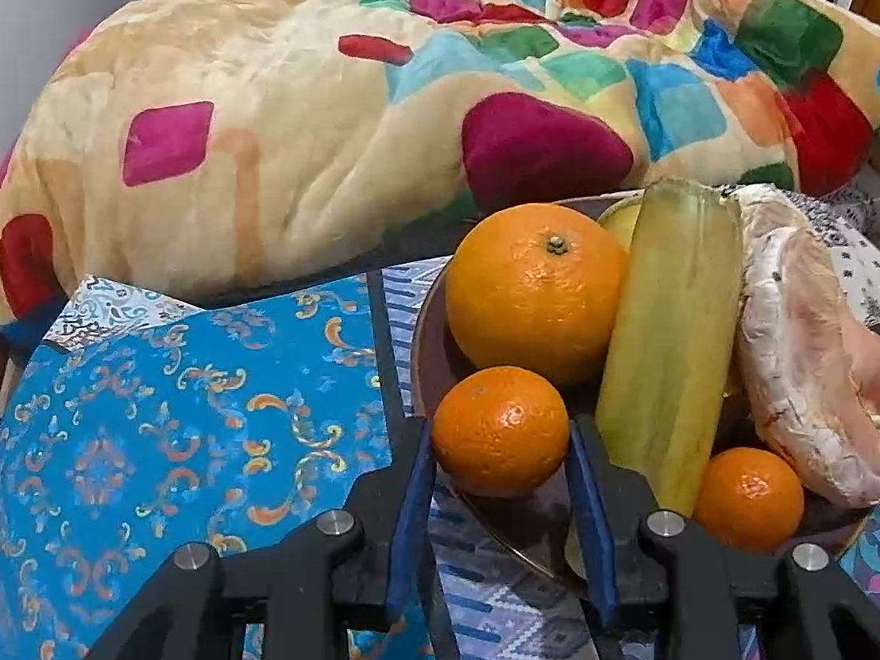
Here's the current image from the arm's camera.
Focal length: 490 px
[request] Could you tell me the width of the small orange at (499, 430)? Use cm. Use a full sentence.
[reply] A gripper closing on the small orange at (499, 430) needs an opening of about 3.2 cm.
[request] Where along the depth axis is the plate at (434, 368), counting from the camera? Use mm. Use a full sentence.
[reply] The camera is separated from the plate at (434, 368) by 167 mm.
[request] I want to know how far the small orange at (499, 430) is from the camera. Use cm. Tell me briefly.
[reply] The small orange at (499, 430) sits 10.4 cm from the camera.
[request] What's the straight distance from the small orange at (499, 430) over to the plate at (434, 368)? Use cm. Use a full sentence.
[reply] The vector from the small orange at (499, 430) to the plate at (434, 368) has a length of 6.7 cm.
